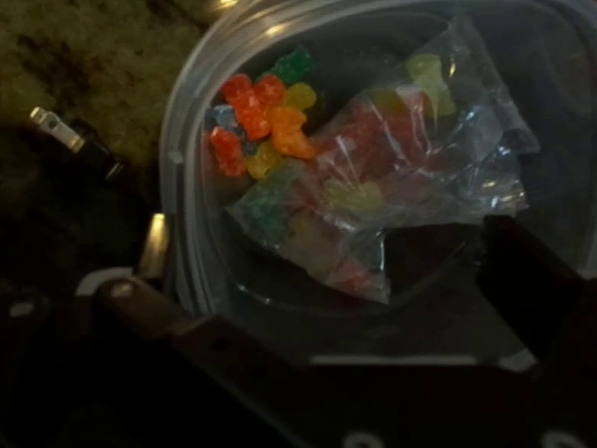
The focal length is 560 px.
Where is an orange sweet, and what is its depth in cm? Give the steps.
Location: (289, 133)
Edge pixels: (281, 105), (297, 158)
Size in pixels = sqrt((297 - 281)**2 + (158 - 105)**2) = 55 px
Actual size ~ 2.3 cm
Distance = focal length * actual size / size in pixels = 560 * 2.3 / 55 = 23.4 cm
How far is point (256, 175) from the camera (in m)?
0.246
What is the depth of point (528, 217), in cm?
23.0
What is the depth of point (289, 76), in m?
0.233
